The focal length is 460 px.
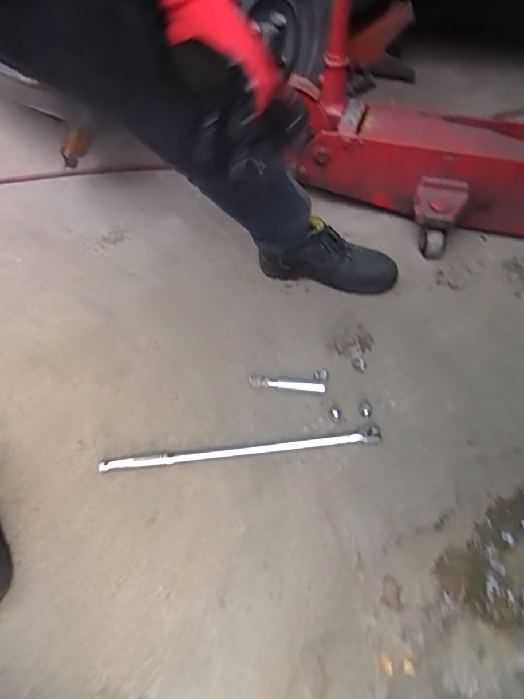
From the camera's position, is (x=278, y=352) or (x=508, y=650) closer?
(x=508, y=650)

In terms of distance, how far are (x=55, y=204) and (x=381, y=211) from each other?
31.06 inches

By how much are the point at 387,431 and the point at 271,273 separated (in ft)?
1.272

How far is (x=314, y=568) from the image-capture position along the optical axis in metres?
0.626

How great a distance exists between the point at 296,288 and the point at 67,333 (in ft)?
1.493

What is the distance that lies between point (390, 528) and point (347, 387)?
228mm

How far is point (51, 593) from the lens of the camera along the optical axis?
0.628 m

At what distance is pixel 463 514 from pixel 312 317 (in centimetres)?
42.4

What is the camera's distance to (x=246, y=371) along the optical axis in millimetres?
812

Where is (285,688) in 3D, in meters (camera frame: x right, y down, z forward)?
(0.028, 0.392, 0.544)

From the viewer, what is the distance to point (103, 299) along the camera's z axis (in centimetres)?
94.6

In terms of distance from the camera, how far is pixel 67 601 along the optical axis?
2.038 ft

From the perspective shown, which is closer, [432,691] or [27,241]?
[432,691]

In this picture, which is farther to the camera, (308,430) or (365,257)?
(365,257)

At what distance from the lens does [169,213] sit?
1.080 m

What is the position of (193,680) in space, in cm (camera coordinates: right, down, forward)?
(-7.9, 38.8, 55.5)

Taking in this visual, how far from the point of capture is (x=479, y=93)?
1.281 meters

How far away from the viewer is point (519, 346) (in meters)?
0.796

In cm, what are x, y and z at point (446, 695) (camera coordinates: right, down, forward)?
(21.1, 39.2, 52.7)

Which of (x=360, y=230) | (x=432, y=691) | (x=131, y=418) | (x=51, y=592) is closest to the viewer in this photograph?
(x=432, y=691)

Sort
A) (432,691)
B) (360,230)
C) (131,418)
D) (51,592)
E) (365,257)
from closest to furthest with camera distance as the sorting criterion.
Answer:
1. (432,691)
2. (51,592)
3. (131,418)
4. (365,257)
5. (360,230)

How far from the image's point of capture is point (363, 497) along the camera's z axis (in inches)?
26.46

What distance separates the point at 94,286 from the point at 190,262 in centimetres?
20.8
